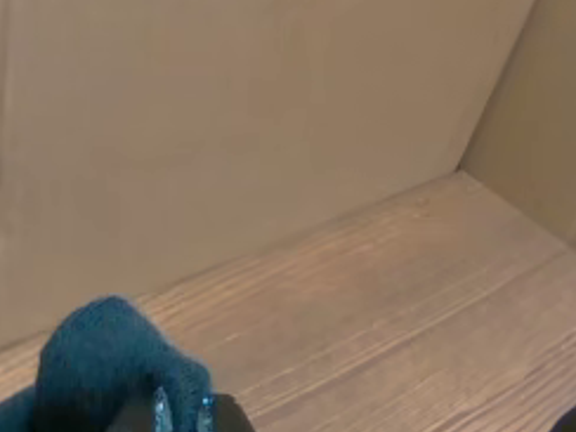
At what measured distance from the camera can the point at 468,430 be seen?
0.735m

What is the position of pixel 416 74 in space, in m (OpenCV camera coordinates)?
(0.136, -0.154, 0.843)

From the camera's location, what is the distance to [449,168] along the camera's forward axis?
105.8 centimetres

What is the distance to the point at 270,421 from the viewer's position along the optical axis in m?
0.681

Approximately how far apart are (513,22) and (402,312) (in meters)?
0.368

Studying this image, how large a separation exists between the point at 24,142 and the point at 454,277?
0.539 meters

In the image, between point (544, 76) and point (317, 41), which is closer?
point (317, 41)

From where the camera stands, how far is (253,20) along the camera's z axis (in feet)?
1.998

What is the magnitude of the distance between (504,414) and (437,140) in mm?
355

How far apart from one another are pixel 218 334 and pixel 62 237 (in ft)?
0.637

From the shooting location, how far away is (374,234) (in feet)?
3.036

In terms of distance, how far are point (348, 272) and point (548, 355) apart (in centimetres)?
21.7

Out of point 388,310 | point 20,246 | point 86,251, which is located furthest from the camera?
point 388,310

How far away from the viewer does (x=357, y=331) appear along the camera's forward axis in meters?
0.793

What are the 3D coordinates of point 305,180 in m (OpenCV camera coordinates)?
(0.016, -0.039, 0.829)

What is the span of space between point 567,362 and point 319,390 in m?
0.281

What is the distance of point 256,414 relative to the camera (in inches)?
26.91

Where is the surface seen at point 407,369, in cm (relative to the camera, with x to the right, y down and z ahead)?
(11.1, 14.6, 77.1)

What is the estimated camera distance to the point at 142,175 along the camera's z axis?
2.095 ft

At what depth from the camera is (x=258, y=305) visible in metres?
0.785

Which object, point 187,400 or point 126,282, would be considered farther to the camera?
point 126,282

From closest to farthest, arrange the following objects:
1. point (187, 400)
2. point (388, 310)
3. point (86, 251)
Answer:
point (187, 400) → point (86, 251) → point (388, 310)

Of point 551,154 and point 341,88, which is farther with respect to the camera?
point 551,154
